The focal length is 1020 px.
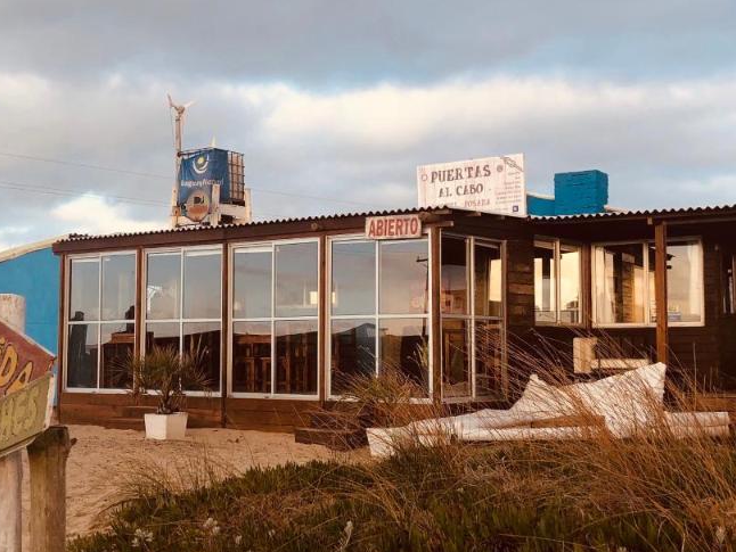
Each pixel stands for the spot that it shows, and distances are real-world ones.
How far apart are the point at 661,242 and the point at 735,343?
3.37 m

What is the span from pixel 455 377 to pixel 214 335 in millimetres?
3834

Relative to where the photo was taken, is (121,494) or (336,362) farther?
(336,362)

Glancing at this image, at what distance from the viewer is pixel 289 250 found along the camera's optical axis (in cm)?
1504

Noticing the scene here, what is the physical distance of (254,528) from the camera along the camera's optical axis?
6312 mm

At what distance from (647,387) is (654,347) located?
1095cm

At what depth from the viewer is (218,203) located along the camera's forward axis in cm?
1941

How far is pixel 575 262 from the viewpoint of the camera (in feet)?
56.3

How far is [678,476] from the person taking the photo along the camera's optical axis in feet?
17.6

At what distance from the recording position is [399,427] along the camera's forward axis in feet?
24.7

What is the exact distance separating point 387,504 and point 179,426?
9.09 m

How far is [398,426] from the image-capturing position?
7754 mm

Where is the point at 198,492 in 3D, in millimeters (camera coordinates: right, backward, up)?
(-1260, -7472, -1613)

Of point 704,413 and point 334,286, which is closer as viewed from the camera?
point 704,413

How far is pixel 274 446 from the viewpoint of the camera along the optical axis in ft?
42.7

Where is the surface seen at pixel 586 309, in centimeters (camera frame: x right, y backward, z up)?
(357, -1707, -55)

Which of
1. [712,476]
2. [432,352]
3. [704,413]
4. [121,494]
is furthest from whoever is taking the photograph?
[432,352]

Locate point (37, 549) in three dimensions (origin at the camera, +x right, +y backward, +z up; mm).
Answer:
(-942, -2823, -780)

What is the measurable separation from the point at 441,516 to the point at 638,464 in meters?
1.09

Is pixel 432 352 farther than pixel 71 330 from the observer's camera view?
No

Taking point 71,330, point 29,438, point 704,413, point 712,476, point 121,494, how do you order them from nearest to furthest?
point 29,438 → point 712,476 → point 704,413 → point 121,494 → point 71,330

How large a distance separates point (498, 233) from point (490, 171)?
143 inches

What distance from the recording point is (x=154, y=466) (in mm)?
8541
